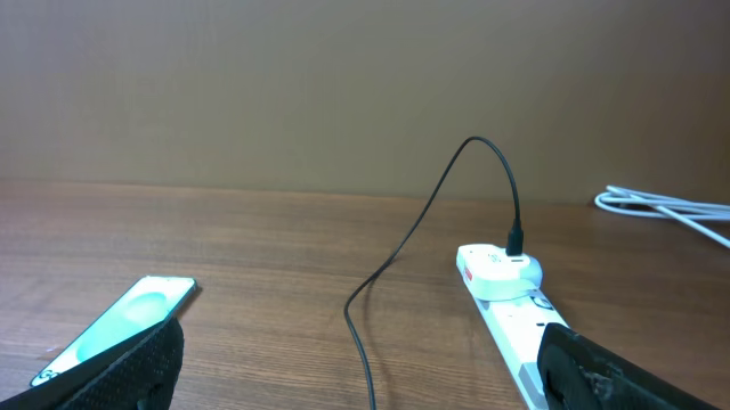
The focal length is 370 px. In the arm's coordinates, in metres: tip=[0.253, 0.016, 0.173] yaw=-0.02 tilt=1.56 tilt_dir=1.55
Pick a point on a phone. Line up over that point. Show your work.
Phone: pixel (157, 294)
Going straight down, the gripper lands: below the picture
Offset right in the picture ≈ -0.217 m
Offset up in the picture ≈ 0.240 m
Picture right, in the arm's axes = (cos(yaw), sin(yaw)) = (cos(-0.02), sin(-0.02)) = (1.000, -0.020)
Picture up, in the arm's axes = (-sin(yaw), cos(yaw)) = (0.020, 1.000)
Move = offset right × picture right + offset up × picture up = -0.217 × (1.000, -0.020) + 0.240 × (0.020, 1.000) = (-0.212, 0.244) m
Target = tip + move = (0.253, 0.016) + (-0.212, 0.244) = (0.041, 0.260) m
Length of the move = √((-0.212)² + 0.244²) = 0.323 m
Already lined up (within 0.02 m)? 0.323 ≥ 0.02, so no
